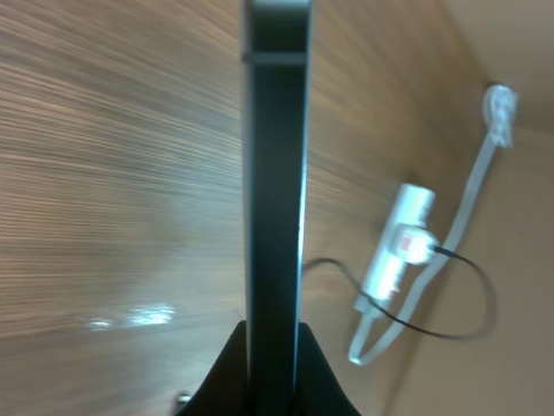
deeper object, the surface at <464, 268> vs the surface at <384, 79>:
the surface at <464, 268>
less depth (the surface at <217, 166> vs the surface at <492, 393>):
the surface at <217, 166>
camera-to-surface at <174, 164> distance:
26cm
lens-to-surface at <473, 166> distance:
74cm
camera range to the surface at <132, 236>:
26cm
